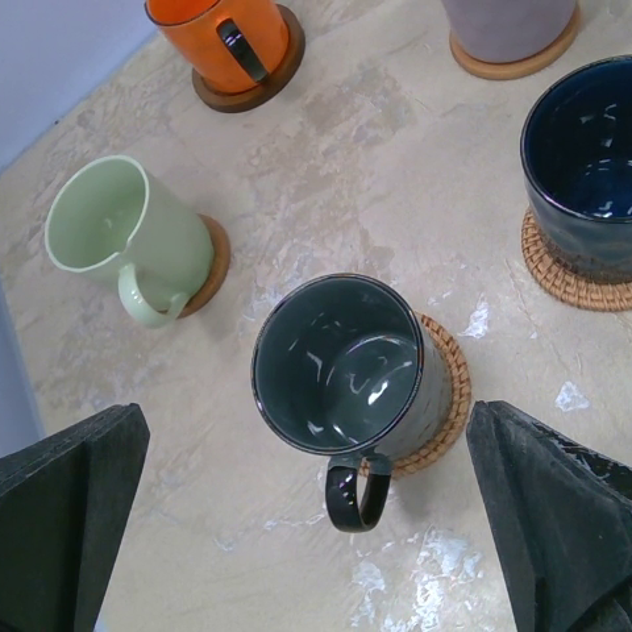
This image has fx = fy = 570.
### Could you check which is nearer to the camera, the orange cup at (227, 33) or the dark blue cup at (627, 138)?
The dark blue cup sits closer.

### What's the distance to the pale green cup at (107, 211) from the camera position? In cm, please. A rough figure will do.
Somewhere near 41 cm.

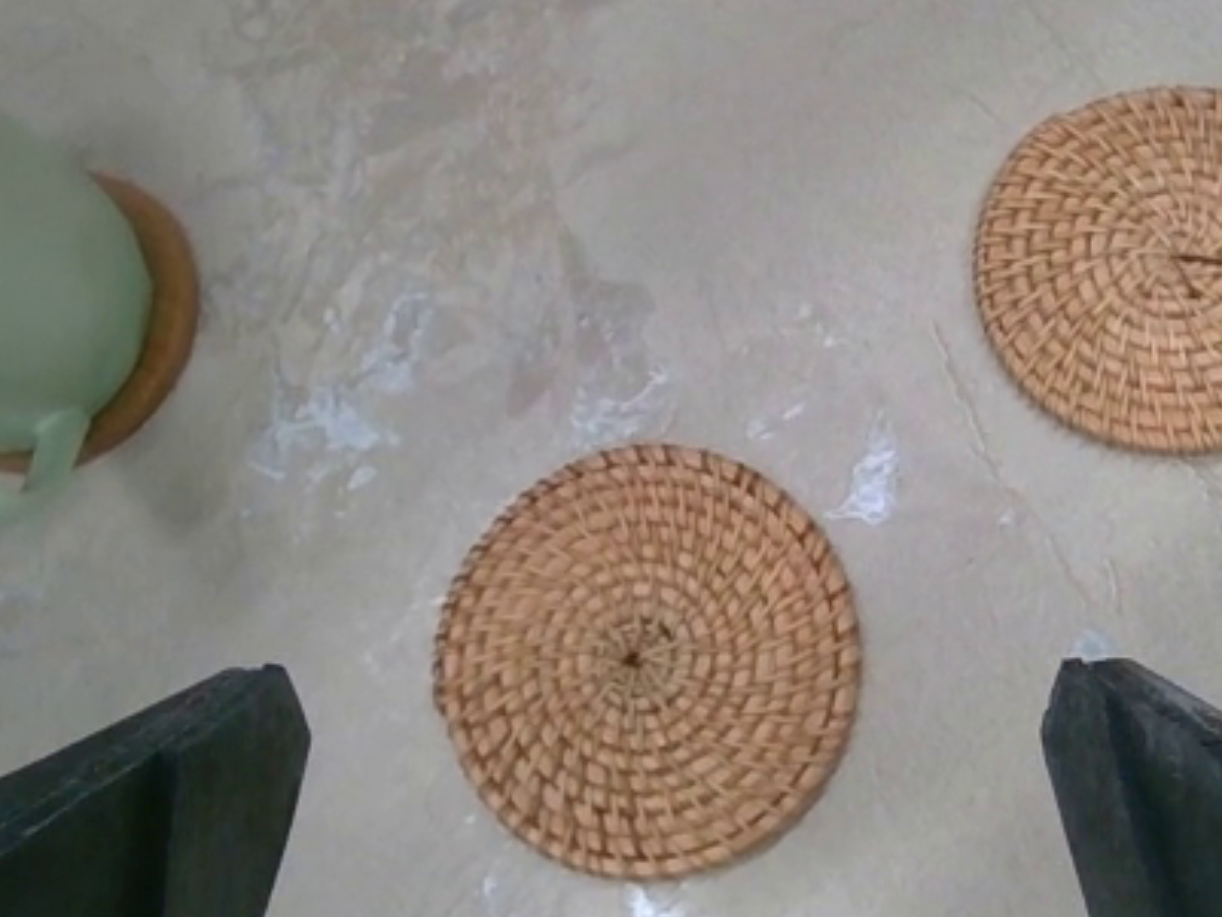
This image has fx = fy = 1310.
### What's the distance to the bare woven coaster at (650, 644) from the camera position? In cm, please. A rough figure will do.
Somewhere near 33 cm.

